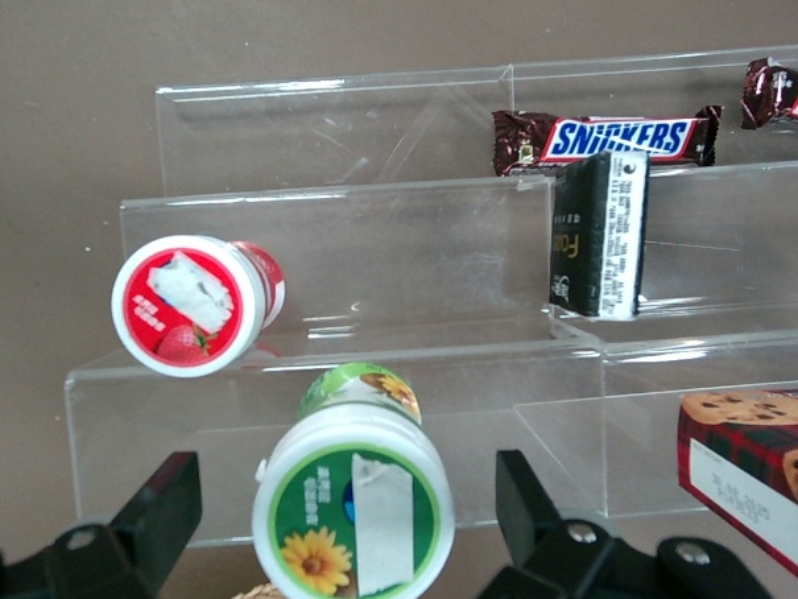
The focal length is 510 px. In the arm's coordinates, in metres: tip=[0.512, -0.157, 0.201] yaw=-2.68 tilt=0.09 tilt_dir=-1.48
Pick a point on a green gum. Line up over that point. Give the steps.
Green gum: at (352, 500)
Spot straight below the gripper: (350, 457)
Error right in the image ≈ 0.002 m
Error up in the image ≈ -0.002 m
Image right, in the arm's axes = (cos(yaw), sin(yaw)) = (cos(-2.68), sin(-2.68)) = (-0.895, -0.445)
Image up, in the arm's axes = (-sin(yaw), cos(yaw)) = (0.445, -0.895)
Move = error right × image right + error up × image up = 0.002 × (-0.895, -0.445) + (-0.002) × (0.445, -0.895) = (-0.003, 0.001) m
Goal = tip + move = (0.512, -0.157) + (-0.003, 0.001) = (0.509, -0.156) m
Distance to move = √((-0.003)² + 0.001²) = 0.003 m
Lined up before the move (within 0.02 m)? 0.003 < 0.02, so yes
